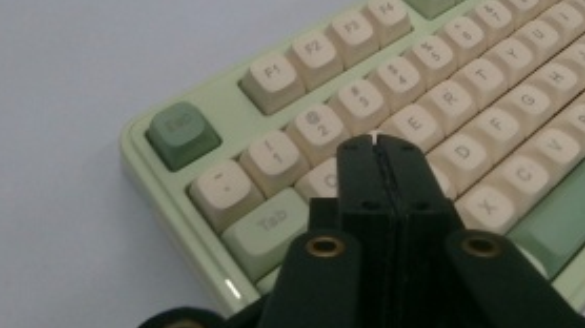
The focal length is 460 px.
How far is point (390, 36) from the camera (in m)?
0.186
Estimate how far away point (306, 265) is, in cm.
6.4
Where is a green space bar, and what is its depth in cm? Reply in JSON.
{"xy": [562, 221], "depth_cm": 14.4}
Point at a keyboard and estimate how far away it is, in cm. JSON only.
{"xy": [560, 57], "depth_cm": 18.6}
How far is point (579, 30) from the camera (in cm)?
19.8
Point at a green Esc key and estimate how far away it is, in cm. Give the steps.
Location: (182, 135)
Edges: (165, 110), (196, 158)
Apparent span = sqrt((196 - 165)^2 + (158 - 110)^2) = 57 px
Real span: about 1.9 cm
Depth = focal length * real span / apparent span = 460 * 1.9 / 57 = 15.3 cm
